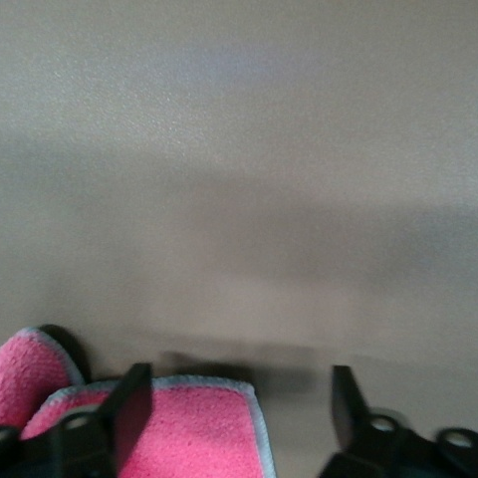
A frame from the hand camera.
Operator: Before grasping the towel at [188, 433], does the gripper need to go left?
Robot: yes
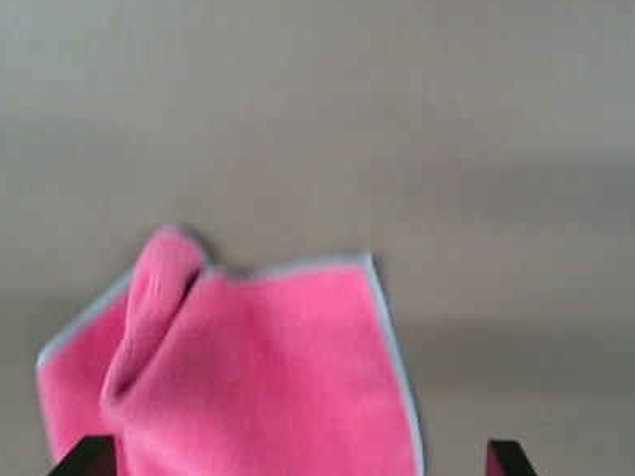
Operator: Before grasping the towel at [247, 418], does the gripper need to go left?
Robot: yes
